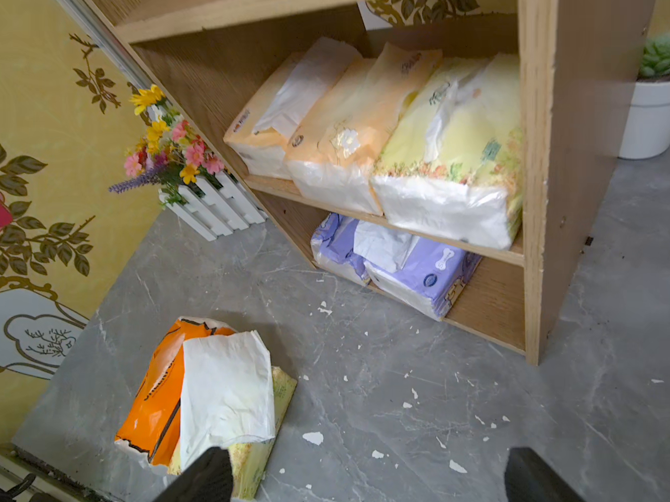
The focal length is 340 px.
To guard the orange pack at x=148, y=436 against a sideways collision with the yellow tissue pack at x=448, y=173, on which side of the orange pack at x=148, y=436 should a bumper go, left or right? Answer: Right.
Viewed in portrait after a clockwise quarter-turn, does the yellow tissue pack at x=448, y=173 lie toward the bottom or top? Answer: Bottom.
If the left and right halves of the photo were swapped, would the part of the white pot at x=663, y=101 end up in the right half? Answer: No.
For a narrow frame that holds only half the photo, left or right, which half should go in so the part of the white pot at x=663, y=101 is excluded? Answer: Left.
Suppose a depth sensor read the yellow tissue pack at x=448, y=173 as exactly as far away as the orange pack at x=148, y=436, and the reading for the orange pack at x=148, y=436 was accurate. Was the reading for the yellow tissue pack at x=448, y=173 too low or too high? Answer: Too high.
